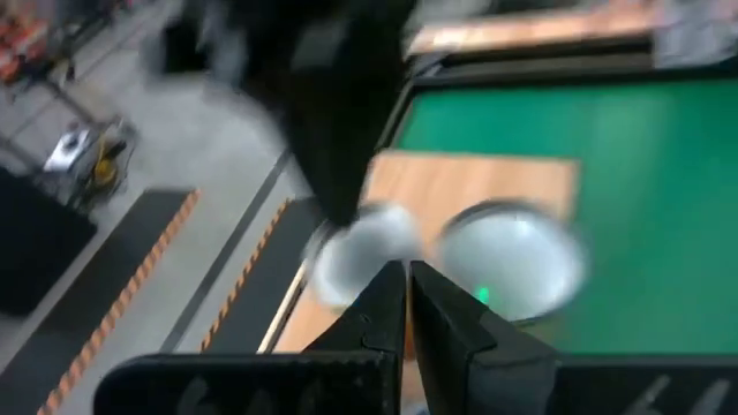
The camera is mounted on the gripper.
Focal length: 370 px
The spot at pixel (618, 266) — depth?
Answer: Maybe 28.5 centimetres.
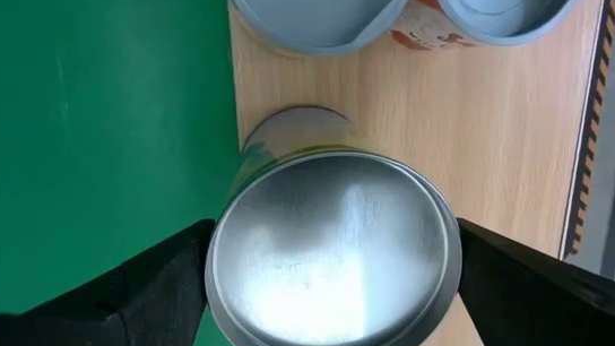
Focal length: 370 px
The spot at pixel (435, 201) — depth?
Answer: Maybe 9.9 centimetres.
